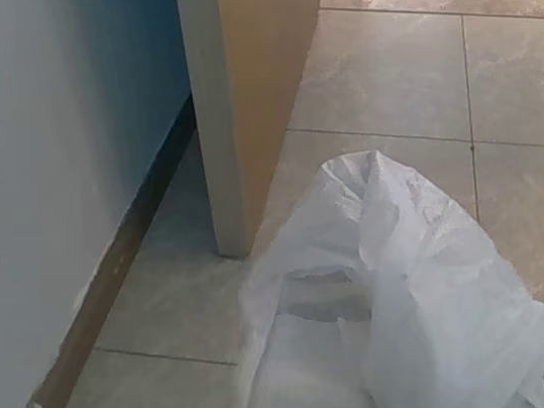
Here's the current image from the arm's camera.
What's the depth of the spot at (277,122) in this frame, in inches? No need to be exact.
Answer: 51 in
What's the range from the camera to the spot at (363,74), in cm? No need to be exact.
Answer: 159 cm
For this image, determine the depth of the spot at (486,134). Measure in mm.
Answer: 1378 mm
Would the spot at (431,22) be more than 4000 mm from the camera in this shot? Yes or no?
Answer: no
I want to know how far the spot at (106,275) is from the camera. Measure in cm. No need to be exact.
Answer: 106 cm
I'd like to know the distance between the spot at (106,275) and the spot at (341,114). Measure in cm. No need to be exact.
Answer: 66 cm
